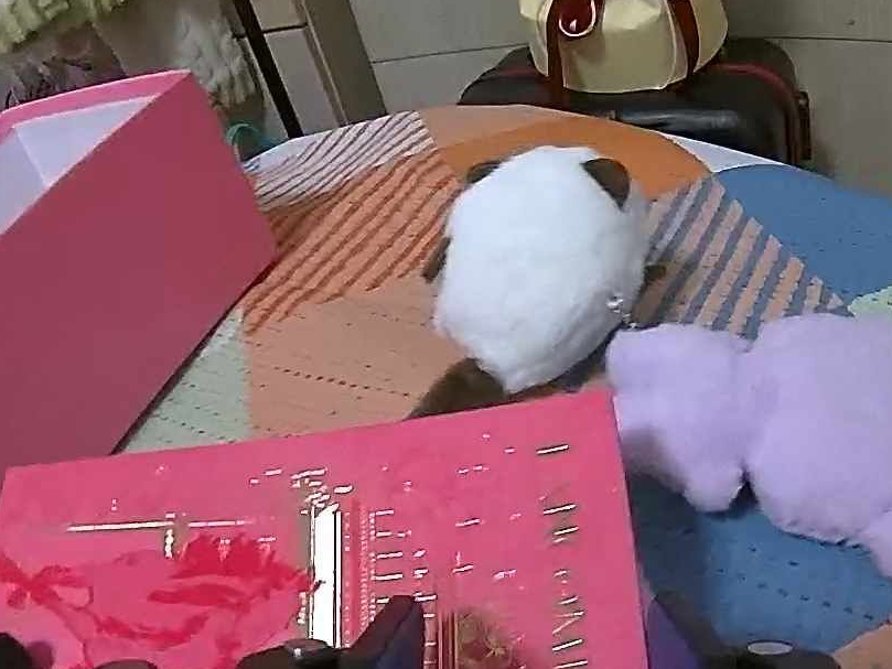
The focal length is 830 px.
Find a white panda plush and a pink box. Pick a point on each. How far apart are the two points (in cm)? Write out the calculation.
White panda plush: pixel (538, 266), depth ≈ 26.0 cm
Pink box: pixel (11, 315), depth ≈ 27.2 cm
Offset across the image ≈ 20.4 cm
Depth offset = 27.2 − 26.0 = 1.2 cm
Straight-line distance = √(offset across the image² + depth offset²) = √(20.4² + 1.2²) = 20.4 cm
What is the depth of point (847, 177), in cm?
93.3
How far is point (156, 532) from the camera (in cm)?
19.6
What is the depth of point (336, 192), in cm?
44.6
